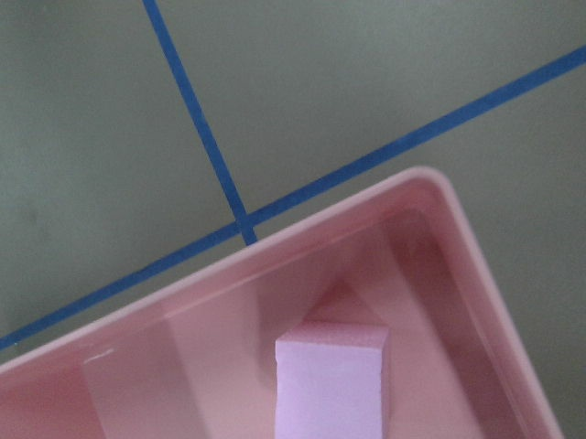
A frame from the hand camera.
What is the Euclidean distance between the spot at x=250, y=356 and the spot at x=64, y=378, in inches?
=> It's about 6.4 in.
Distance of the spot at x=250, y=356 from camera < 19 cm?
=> Nope
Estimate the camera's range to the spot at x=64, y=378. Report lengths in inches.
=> About 13.9 in.
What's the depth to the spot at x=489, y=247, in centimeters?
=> Approximately 28.7 cm.
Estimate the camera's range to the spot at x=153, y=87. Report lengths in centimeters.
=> 36.2 cm.
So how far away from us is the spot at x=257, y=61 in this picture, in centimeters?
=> Maybe 33.6 cm.
